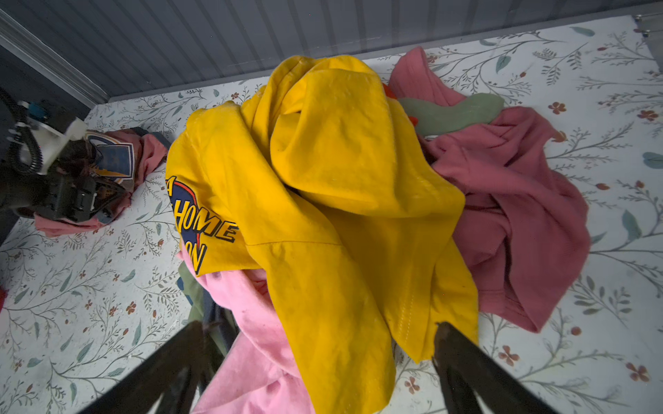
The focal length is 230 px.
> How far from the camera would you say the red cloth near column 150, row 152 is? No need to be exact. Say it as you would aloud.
Forty-five centimetres.
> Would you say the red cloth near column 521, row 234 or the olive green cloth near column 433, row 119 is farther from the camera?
The olive green cloth.
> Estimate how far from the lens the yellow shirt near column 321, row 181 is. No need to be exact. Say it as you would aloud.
Eighteen centimetres.
